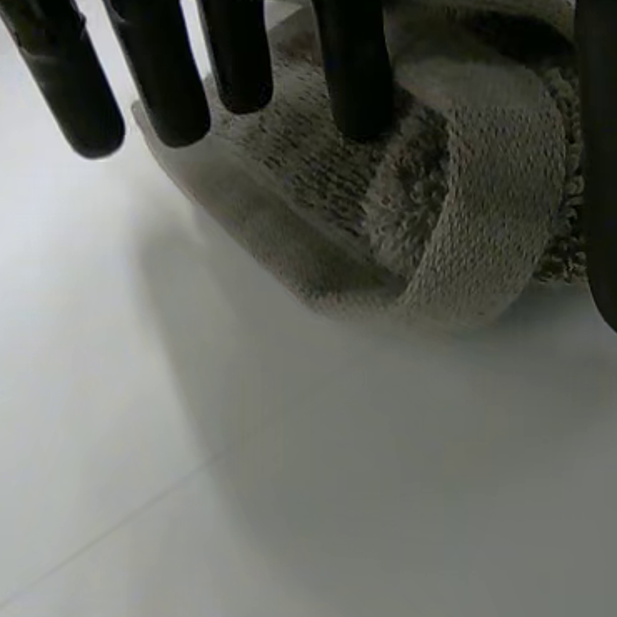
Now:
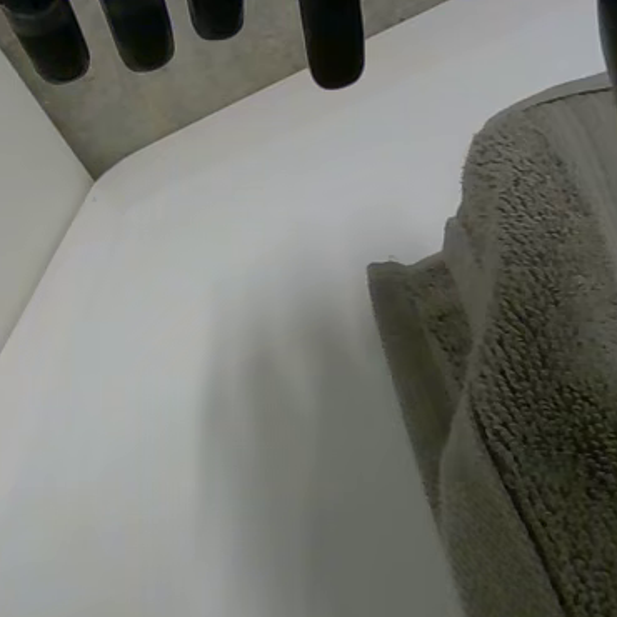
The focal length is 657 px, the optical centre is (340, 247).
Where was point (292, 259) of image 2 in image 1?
[46, 149]
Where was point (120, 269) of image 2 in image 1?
out of view
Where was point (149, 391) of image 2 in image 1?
out of view
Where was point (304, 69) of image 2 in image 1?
out of view
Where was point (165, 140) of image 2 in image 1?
out of view
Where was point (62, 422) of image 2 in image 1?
out of view
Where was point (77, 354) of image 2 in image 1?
out of view
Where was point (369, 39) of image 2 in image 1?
out of view
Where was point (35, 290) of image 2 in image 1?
out of view
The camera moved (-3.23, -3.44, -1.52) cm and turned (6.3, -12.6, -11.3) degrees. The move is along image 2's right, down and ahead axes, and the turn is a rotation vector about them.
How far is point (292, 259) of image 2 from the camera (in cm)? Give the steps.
Same point in image 1: (46, 149)
Lens distortion: small
With the camera's turn undone = (46, 149) rotated by (-6.3, 12.6, 11.3) degrees = (224, 188)
Disparity in y = 188 - 259 = -71 px
Pixels from centre = 188 - 247 = -59 px
Depth = (focal length × move down - pixels from centre × move ahead) / disparity = (657 × (-3.44) - (-59) × (-1.52)) / (-71) = (-2260.08 - 89.68) / (-71) = -2349.76 / (-71) = 33.1 cm
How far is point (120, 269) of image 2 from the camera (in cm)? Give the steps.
Same point in image 1: out of view, so can't triangulate
Estimated depth ≈ 41.5 cm
